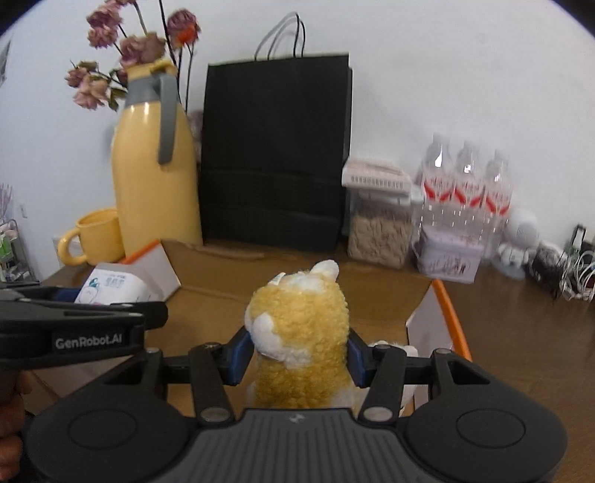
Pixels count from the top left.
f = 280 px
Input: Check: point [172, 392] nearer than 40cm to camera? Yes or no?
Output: yes
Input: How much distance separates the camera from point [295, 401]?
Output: Point [295, 401] sits about 11.5cm away.
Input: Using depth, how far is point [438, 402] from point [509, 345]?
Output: Around 32.4cm, point to point.
